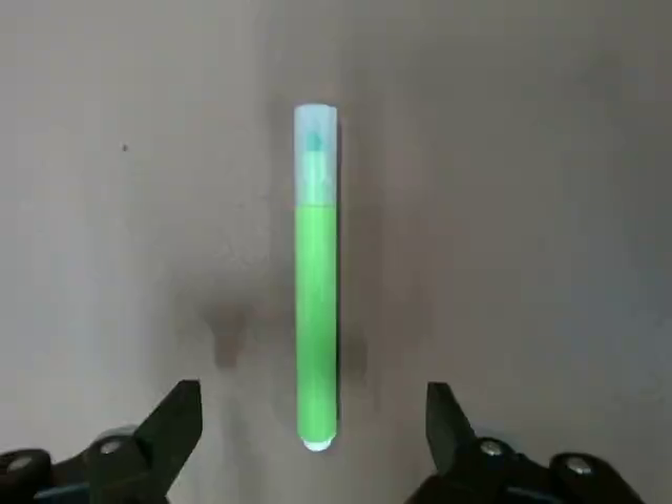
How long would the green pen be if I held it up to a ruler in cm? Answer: 13.4
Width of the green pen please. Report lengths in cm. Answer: 1.6
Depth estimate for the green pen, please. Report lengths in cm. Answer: 15.5
